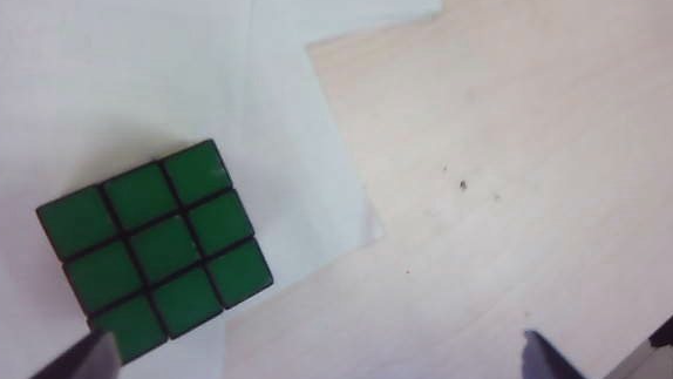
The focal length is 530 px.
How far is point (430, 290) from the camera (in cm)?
27.8
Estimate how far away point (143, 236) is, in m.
0.172
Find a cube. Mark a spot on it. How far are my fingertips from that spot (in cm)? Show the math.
Where the fingertips would meet: at (314, 338), depth ≈ 9.5 cm
Cube: at (154, 243), depth ≈ 17.3 cm
Forward = object depth - fingertip depth = 17.3 - 9.5 = 7.8 cm
Right of the fingertips ≈ -6.0 cm
Down from the fingertips ≈ 0.1 cm
Straight-line distance = √(forward² + right² + down²) = √(7.8² + (-6.0)² + 0.1²) = 9.8 cm
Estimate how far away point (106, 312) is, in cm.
16.7
